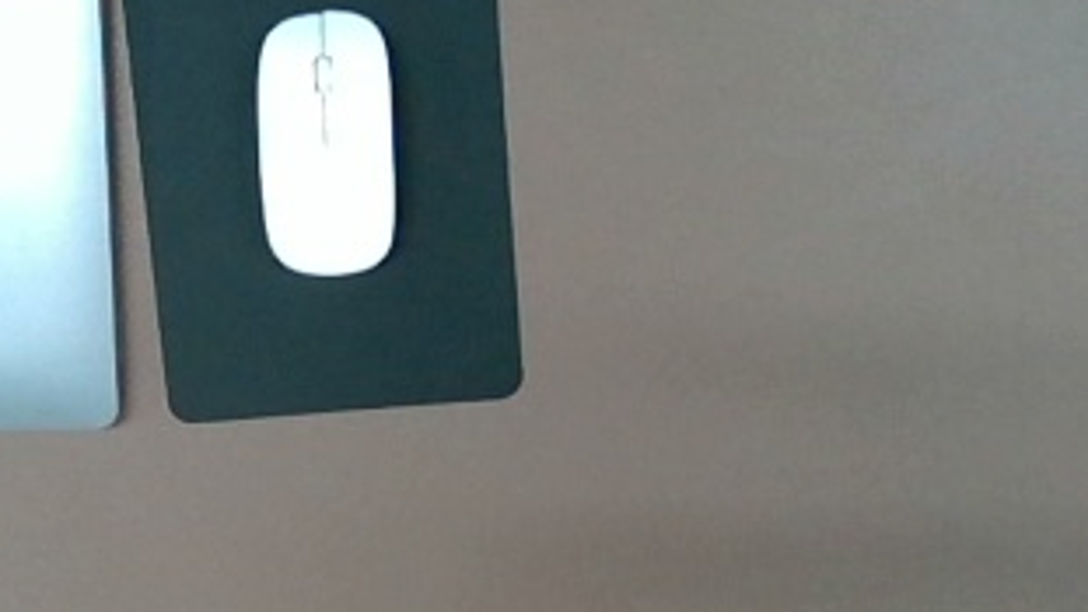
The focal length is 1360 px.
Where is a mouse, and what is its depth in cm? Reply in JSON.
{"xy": [323, 61], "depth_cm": 59.2}
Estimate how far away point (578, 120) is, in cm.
59.8
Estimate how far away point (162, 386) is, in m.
0.626
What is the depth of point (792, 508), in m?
0.626
